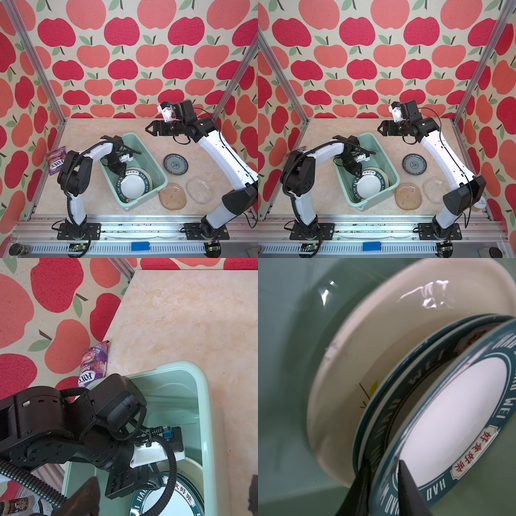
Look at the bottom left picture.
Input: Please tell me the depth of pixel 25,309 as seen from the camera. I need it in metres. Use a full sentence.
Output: Pixel 25,309 has a depth from the camera of 0.631 m.
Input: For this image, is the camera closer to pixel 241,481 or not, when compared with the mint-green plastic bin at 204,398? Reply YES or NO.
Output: NO.
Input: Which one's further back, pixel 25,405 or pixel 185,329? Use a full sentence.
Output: For pixel 25,405 versus pixel 185,329, the deeper object is pixel 185,329.
